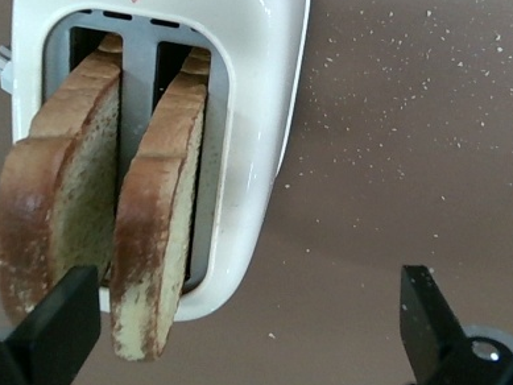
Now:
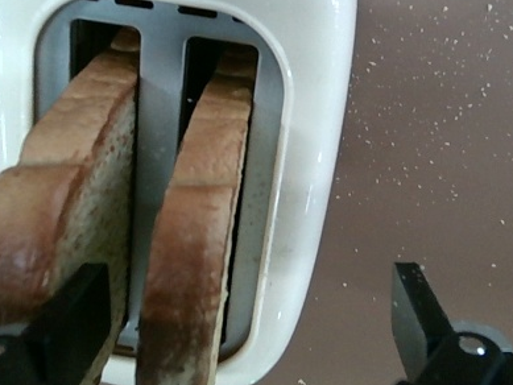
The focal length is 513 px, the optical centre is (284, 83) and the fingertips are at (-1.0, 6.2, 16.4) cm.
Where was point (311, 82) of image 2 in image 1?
[250, 78]
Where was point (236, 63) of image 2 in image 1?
[198, 64]
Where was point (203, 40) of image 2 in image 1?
[170, 44]
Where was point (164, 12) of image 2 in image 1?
[140, 23]
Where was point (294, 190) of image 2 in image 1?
[239, 159]
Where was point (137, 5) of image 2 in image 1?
[120, 17]
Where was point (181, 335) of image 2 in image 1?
[140, 258]
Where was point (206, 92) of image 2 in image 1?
[171, 86]
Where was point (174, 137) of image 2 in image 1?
[148, 118]
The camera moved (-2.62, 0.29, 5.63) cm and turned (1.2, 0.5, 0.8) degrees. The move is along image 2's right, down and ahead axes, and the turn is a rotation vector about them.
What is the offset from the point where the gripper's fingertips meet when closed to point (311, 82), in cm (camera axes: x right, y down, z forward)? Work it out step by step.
In image 1: (250, 78)
Lens distortion: small
With the camera's turn undone = (250, 78) rotated by (-1.2, -0.5, -0.8) degrees = (246, 89)
Disparity in x = 246 - 311 = -65 px
Pixels from centre = 246 - 284 = -38 px
Depth = (focal length * move right - pixels from centre * move ahead) / disparity = (513 * (-2.62) - (-38) * 5.63) / (-65) = (-1344.06 - (-213.94)) / (-65) = -1130.12 / (-65) = 17.4 cm
Right of the camera = (x - centre x) * depth / focal length = (311 - 284) * 17.4 / 513 = 0.9 cm
Down from the camera = (y - centre y) * depth / focal length = (82 - 83) * 17.4 / 513 = 0.0 cm
Offset = (right, down, depth) - fingertips = (0.9, 0.0, 17.4) - (-1.0, 6.2, 16.4) = (1.9, -6.2, 1.0) cm
Between the fingers? no
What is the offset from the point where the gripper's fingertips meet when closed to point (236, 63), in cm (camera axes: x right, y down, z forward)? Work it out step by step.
In image 1: (198, 64)
Lens distortion: small
With the camera's turn undone = (198, 64) rotated by (-1.2, -0.5, -0.8) degrees = (193, 76)
Disparity in x = 193 - 236 = -43 px
Pixels from centre = 193 - 284 = -91 px
Depth = (focal length * move right - pixels from centre * move ahead) / disparity = (513 * (-2.62) - (-91) * 5.63) / (-43) = (-1344.06 - (-512.33)) / (-43) = -831.73 / (-43) = 19.3 cm
Right of the camera = (x - centre x) * depth / focal length = (236 - 284) * 19.3 / 513 = -1.8 cm
Down from the camera = (y - centre y) * depth / focal length = (63 - 83) * 19.3 / 513 = -0.8 cm
Offset = (right, down, depth) - fingertips = (-1.8, -0.8, 19.3) - (-1.0, 6.2, 16.4) = (-0.8, -7.0, 2.9) cm
Between the fingers? no
